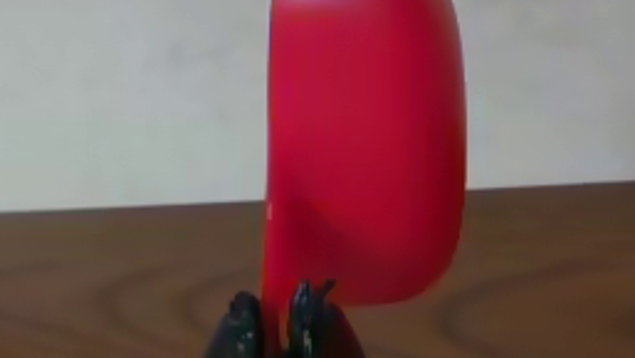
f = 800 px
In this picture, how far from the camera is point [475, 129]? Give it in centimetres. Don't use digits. Fifty-three centimetres.
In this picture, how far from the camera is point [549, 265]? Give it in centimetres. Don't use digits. Forty-nine centimetres.
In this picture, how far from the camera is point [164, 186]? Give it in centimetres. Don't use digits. Sixty-nine centimetres.
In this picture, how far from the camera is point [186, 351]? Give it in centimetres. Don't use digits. Fifty-six centimetres.
